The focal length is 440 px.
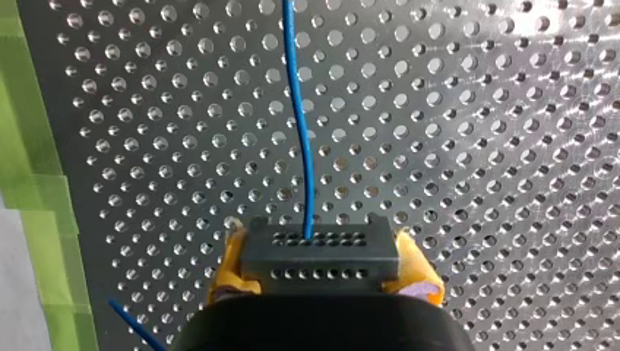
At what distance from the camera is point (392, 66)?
0.270 m

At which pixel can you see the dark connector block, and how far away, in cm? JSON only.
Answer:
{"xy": [319, 244], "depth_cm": 11.9}

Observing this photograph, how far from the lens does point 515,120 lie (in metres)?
0.277

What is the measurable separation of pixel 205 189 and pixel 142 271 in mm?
85

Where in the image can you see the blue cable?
(304,146)

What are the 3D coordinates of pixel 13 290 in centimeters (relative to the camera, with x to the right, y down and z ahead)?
(-23.4, 8.1, 34.7)

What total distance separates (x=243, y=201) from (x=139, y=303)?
12.2cm

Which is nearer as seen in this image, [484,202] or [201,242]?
[484,202]

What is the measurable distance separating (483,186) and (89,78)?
10.45 inches

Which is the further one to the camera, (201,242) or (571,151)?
(201,242)

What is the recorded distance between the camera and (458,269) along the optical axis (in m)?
0.317

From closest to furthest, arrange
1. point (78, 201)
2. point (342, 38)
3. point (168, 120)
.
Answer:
point (342, 38) < point (168, 120) < point (78, 201)

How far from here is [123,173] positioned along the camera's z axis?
12.00 inches

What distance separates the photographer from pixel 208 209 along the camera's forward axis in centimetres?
31.1

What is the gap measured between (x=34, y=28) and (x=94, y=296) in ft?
0.640

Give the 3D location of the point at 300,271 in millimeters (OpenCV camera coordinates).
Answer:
(-3, 22, 114)

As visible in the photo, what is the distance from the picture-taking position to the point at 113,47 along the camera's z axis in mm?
278

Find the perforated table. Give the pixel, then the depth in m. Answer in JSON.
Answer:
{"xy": [474, 146], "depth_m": 0.284}

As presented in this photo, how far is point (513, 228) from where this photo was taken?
30.2cm

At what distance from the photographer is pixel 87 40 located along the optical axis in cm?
27.6
